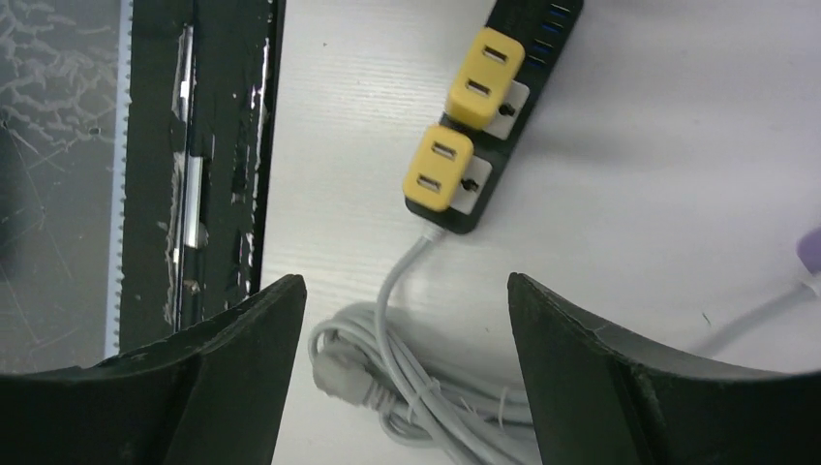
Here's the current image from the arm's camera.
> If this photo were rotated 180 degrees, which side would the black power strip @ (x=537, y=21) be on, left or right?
Left
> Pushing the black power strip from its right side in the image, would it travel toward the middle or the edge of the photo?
The middle
